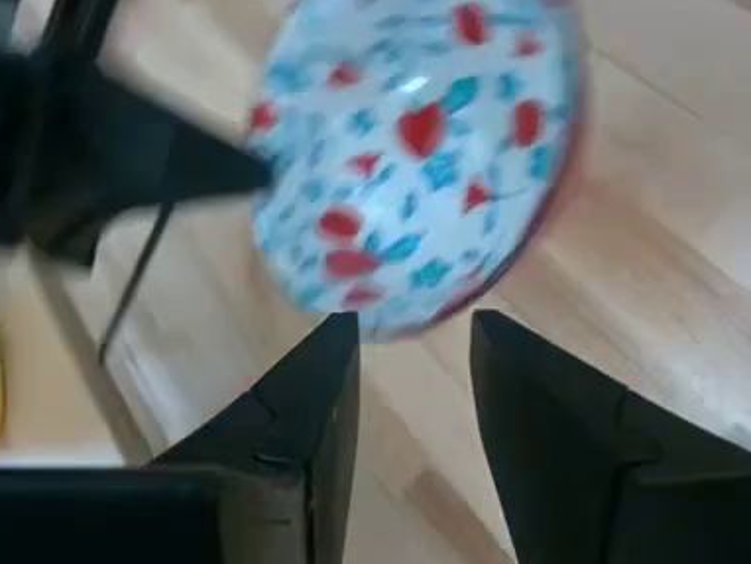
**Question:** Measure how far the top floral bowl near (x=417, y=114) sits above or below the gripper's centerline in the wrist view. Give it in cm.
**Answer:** Up 1.9 cm.

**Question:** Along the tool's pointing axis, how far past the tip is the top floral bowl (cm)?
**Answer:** 12.1 cm.

